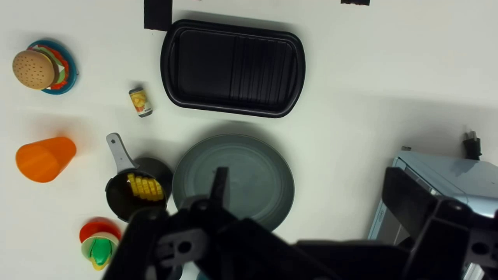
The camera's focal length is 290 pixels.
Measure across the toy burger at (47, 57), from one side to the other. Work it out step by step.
True size ≈ 9.4 cm
Edge pixels: (38, 89), (53, 41)
Apparent size = sqrt((53 - 38)^2 + (89 - 41)^2) = 50 px
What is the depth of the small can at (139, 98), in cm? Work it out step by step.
True size ≈ 5.7 cm
Edge pixels: (135, 87), (147, 116)
Apparent size = sqrt((147 - 135)^2 + (116 - 87)^2) = 31 px
Distance = focal length * true size / apparent size = 290 * 5.7 / 31 = 53.3 cm
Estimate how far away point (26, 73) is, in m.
0.479
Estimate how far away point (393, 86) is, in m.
0.535
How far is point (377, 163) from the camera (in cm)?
59.0
